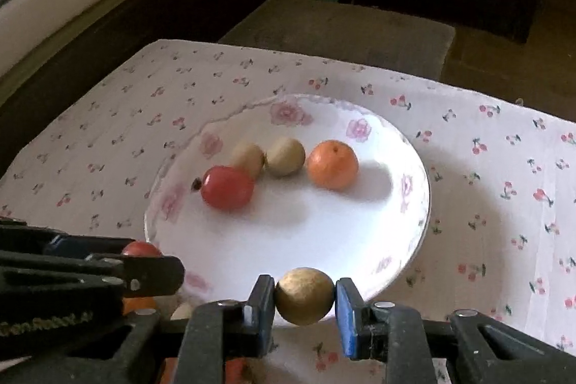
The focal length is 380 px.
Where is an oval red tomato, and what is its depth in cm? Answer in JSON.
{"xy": [227, 189], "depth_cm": 25.2}
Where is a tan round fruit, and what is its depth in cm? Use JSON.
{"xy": [303, 295], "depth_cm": 13.4}
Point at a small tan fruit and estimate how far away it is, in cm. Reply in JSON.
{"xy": [247, 155], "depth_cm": 26.9}
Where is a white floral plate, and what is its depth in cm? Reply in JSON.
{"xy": [363, 233], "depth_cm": 24.4}
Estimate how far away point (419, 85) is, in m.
0.33
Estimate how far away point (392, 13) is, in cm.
45.5
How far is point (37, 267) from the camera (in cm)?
9.9
